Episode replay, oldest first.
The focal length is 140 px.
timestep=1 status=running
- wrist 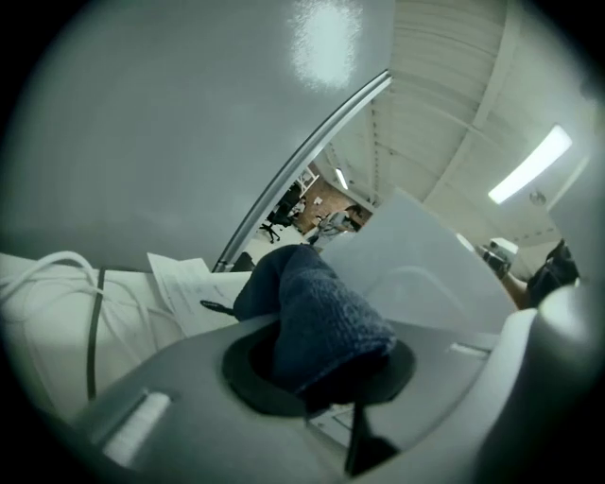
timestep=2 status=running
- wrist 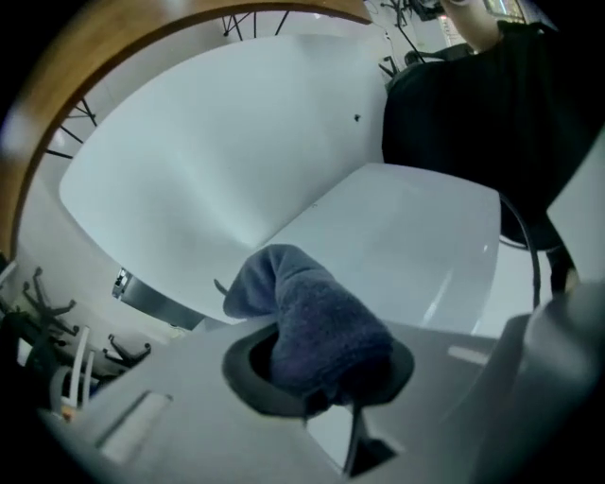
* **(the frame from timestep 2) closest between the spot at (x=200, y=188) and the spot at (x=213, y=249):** the spot at (x=200, y=188)
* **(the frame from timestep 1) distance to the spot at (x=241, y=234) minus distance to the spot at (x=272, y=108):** 7.3 in
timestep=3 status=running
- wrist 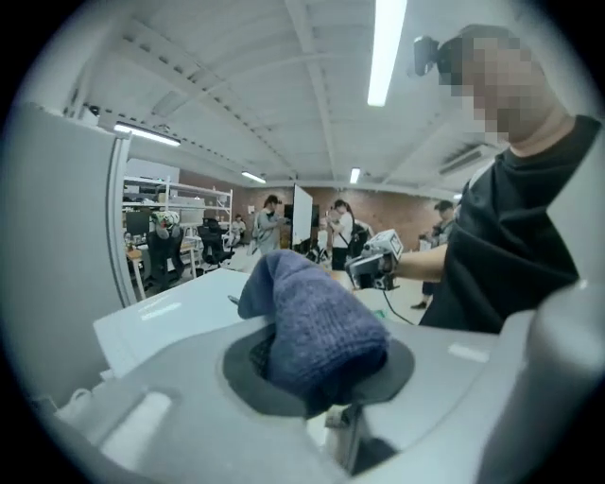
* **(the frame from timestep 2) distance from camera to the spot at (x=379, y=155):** 11.7 in
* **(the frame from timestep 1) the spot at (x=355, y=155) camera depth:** 128.7 in
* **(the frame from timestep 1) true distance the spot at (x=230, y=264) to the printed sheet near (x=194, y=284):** 8.9 in
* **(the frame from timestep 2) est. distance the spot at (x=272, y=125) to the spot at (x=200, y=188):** 4.7 in
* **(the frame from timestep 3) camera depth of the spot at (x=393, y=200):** 169.1 in
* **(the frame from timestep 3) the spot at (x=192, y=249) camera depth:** 72.7 in
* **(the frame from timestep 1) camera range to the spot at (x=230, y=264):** 15.6 in
